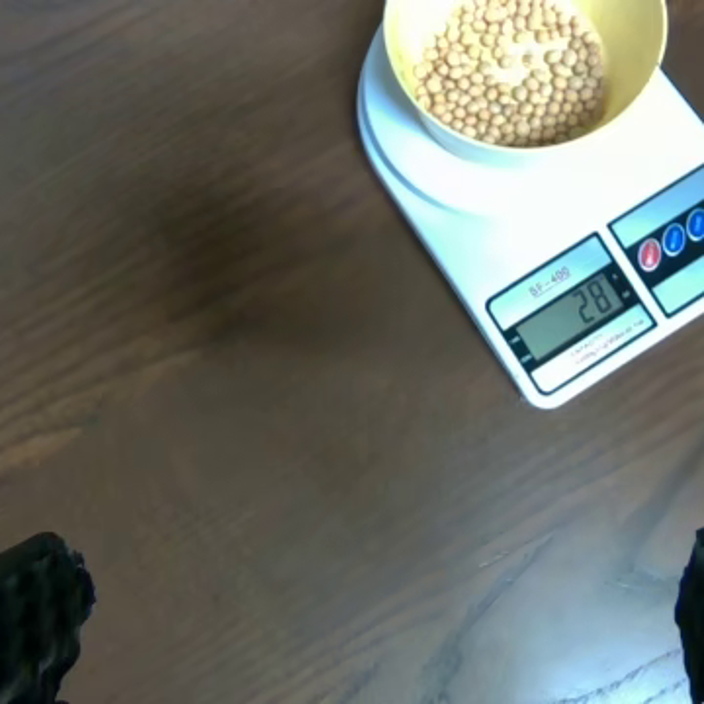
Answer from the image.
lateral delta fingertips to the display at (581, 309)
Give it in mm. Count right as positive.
+94
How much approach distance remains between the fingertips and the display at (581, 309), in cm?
21.7
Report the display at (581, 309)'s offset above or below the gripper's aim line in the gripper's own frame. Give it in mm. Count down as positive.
+46
